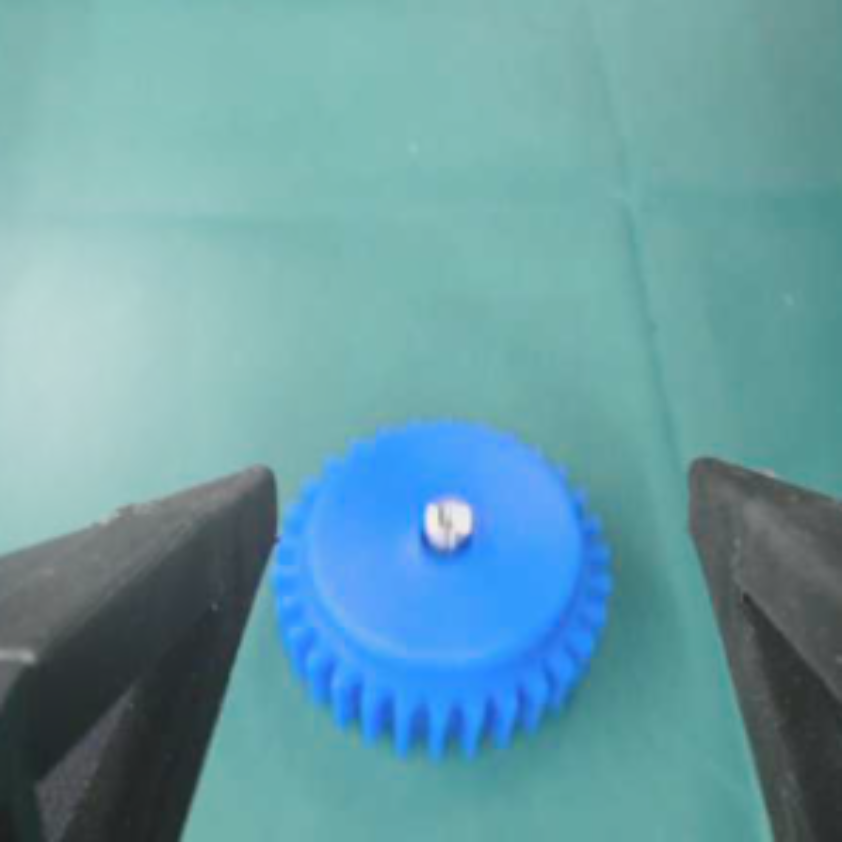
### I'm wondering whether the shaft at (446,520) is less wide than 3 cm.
Yes

